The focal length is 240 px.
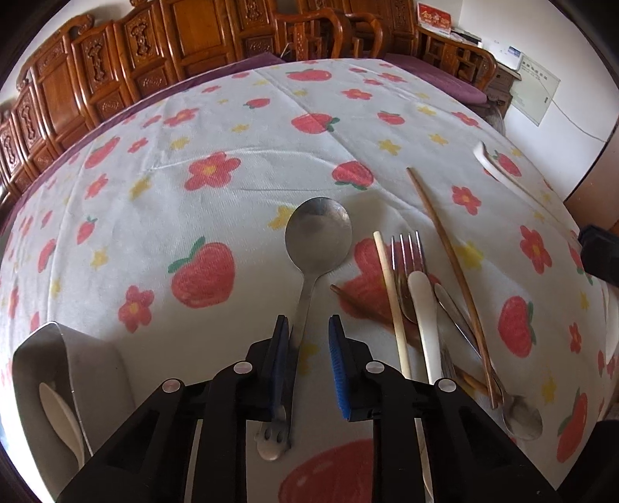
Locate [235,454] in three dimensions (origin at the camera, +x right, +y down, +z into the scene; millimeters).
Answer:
(-17, 46, 41)

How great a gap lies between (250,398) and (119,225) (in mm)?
208

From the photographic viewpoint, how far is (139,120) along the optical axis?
0.279 metres

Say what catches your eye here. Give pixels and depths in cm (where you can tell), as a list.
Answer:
- metal spoon (318, 235): 15.2 cm
- pale chopstick (394, 298): 13.3 cm
- metal container (57, 348)
- brown chopstick (449, 247): 15.6 cm
- white spoon (61, 406)

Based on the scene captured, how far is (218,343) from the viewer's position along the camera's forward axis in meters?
0.128

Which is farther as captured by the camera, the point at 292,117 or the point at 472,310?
the point at 292,117

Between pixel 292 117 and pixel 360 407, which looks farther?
pixel 292 117

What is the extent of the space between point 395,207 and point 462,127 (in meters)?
0.236

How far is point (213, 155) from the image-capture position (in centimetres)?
20.8

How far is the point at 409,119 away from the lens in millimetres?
246

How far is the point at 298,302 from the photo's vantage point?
14.0cm

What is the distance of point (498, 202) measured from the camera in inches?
7.22

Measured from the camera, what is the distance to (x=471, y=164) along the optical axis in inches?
8.24

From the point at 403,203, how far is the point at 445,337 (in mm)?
107

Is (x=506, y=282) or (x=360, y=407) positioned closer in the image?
(x=360, y=407)

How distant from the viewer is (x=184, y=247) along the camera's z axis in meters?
0.158

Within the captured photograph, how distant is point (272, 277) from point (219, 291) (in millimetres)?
36

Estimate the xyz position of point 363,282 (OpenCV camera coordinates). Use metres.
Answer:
(0.034, 0.012, 0.146)
